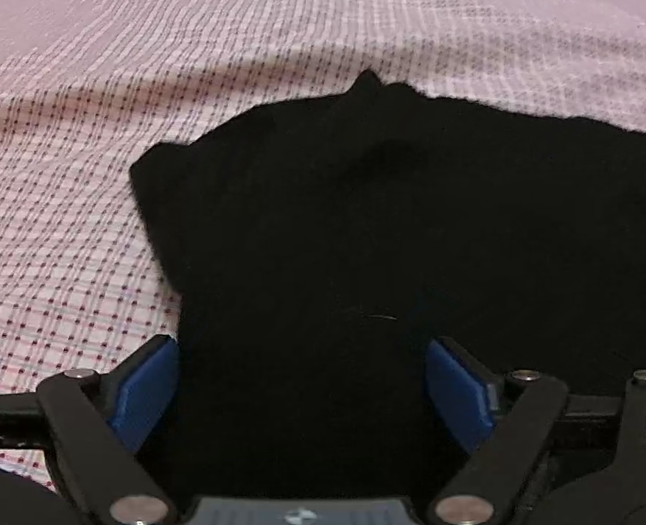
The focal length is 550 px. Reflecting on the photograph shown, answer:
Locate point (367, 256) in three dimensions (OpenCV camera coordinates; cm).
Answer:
(1.6, -0.2, 19.7)

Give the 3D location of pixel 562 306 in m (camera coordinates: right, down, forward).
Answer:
(0.087, 0.017, 0.185)

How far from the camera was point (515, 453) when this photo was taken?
0.248 ft

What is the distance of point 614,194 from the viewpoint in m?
0.234

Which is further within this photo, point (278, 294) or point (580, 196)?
point (580, 196)

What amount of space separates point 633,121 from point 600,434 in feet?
1.003

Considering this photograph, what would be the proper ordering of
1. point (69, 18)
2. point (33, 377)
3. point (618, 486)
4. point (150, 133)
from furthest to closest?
point (69, 18)
point (150, 133)
point (33, 377)
point (618, 486)

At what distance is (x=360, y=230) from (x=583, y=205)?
0.105 m

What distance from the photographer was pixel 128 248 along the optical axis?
212mm

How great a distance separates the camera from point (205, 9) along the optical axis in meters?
0.382

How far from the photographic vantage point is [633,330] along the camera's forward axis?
179mm

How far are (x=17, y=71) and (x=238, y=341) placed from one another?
0.868 ft

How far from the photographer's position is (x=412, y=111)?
0.880 feet

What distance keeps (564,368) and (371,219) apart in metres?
0.092

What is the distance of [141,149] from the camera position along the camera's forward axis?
0.873 feet

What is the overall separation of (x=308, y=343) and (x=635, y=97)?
0.320 meters

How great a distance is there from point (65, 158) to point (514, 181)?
222 millimetres

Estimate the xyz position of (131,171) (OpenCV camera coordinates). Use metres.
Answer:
(-0.090, -0.042, 0.245)

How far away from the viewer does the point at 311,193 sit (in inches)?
8.46

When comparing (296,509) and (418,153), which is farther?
(418,153)

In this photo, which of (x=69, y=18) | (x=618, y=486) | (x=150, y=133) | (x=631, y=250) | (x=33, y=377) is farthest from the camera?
(x=69, y=18)

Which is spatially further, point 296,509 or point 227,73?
point 227,73

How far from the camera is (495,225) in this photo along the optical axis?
0.697ft
